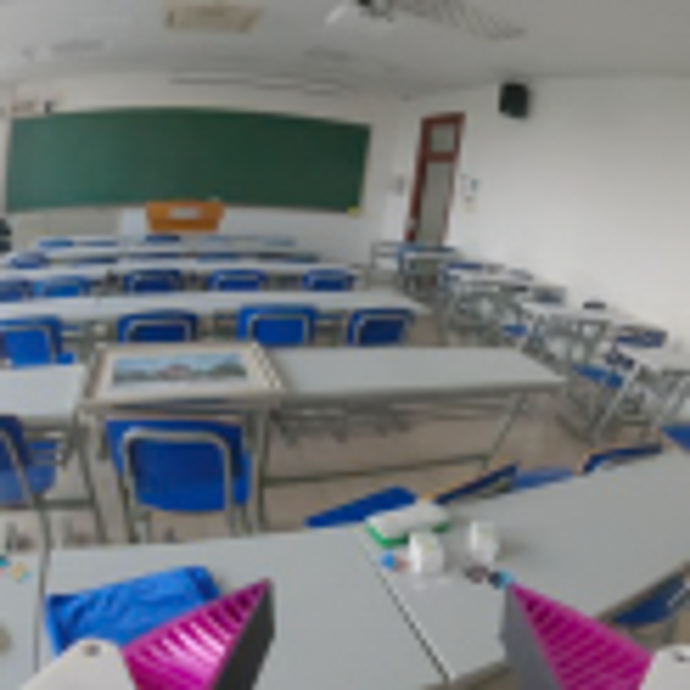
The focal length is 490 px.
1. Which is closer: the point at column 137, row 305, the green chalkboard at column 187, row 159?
point at column 137, row 305
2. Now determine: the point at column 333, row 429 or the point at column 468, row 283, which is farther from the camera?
point at column 468, row 283
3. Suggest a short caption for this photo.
A gripper's view of an empty classroom
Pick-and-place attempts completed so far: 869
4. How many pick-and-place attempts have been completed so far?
869 attempts
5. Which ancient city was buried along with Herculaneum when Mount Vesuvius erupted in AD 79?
Pompeii was buried in that eruption.
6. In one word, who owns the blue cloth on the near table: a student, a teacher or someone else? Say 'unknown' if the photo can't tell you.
Unknown
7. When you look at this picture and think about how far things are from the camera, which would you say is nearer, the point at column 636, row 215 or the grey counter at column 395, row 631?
grey counter at column 395, row 631
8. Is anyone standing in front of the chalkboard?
No, nobody is standing there.
